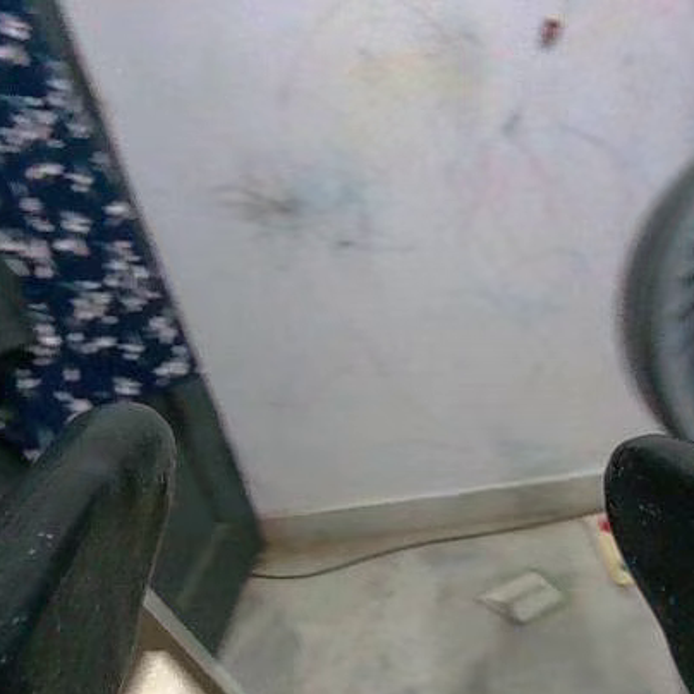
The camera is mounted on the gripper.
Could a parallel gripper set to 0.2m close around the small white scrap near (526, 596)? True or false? true
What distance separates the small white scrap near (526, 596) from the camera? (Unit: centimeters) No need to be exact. 118cm
